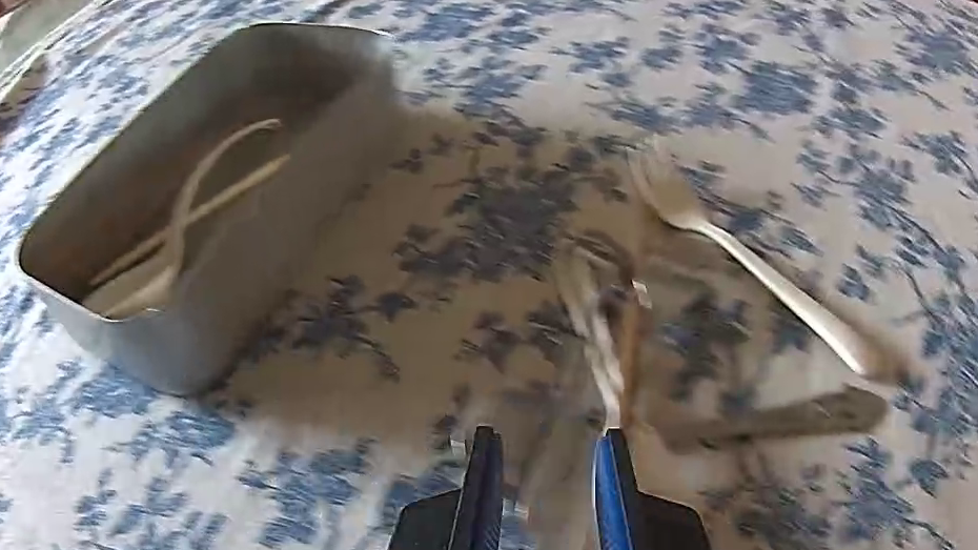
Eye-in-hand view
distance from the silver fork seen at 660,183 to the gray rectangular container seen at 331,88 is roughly 20 cm
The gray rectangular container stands 5 cm high.
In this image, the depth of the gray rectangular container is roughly 36 cm.
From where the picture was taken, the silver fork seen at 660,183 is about 31 cm away.
